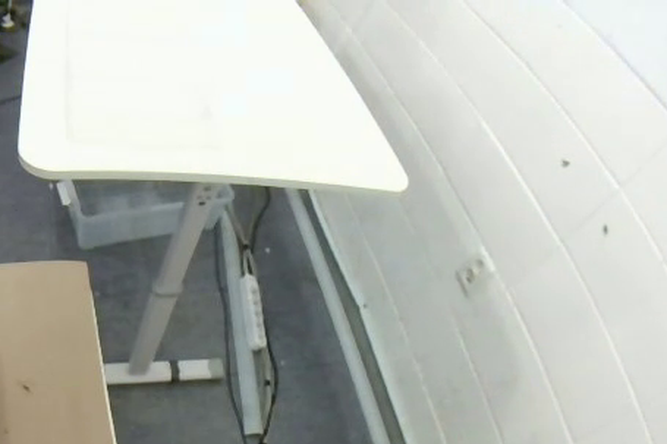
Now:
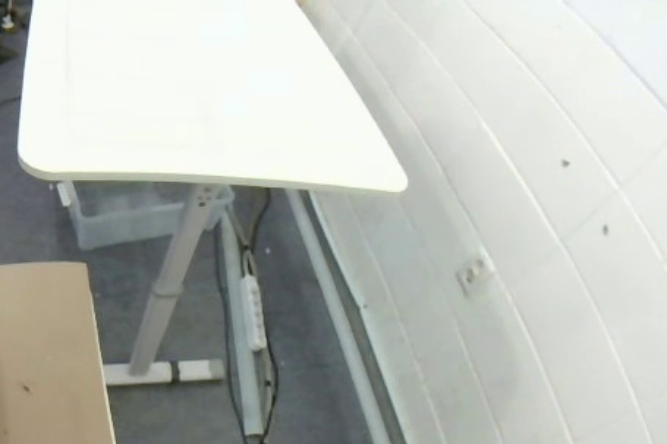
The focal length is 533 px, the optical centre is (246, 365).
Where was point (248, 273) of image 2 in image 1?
[248, 272]
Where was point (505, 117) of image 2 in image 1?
[505, 117]
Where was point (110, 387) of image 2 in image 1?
[110, 386]
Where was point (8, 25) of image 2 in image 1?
[8, 24]
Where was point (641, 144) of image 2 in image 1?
[641, 144]
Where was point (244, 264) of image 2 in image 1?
[243, 263]
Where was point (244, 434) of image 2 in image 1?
[243, 433]
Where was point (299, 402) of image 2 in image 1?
[299, 401]
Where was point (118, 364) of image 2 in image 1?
[117, 363]
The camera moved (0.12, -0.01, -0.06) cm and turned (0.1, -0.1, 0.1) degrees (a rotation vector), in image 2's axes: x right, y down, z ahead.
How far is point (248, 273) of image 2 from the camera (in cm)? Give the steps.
Same point in image 1: (248, 272)
Lens distortion: small
With the camera's turn undone = (248, 272) rotated by (-0.1, 0.1, -0.1) degrees = (249, 273)
Shift in x = 249 - 248 = 1 px, too small to triangulate
Estimated depth ≈ 173.5 cm
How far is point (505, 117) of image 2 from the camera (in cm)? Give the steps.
Same point in image 1: (505, 117)
Lens distortion: too large to triangulate
Estimated depth ≈ 109.5 cm
